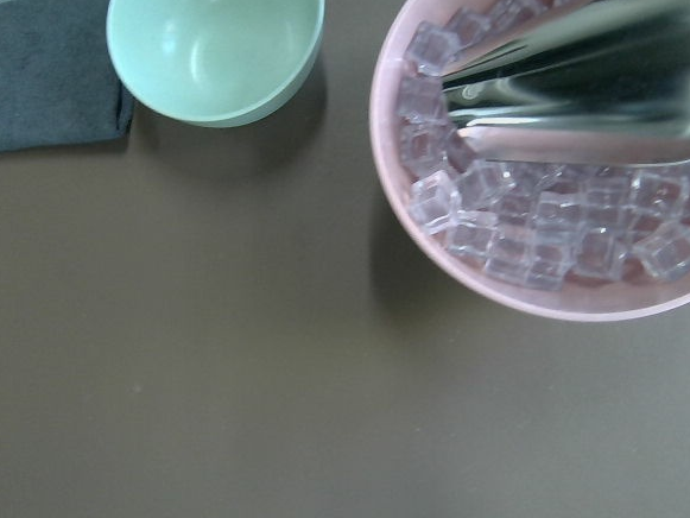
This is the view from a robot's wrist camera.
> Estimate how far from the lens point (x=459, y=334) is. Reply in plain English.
The camera is 33 cm from point (x=459, y=334).
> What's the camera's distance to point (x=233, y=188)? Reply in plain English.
Close to 36 cm.
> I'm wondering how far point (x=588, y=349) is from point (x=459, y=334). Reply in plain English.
Roughly 7 cm.
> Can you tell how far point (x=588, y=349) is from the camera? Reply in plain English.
Roughly 32 cm.
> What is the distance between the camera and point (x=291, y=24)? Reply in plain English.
I'd say 36 cm.
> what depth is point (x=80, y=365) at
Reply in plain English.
The camera is 37 cm from point (x=80, y=365).
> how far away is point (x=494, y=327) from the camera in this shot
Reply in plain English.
About 33 cm from the camera.
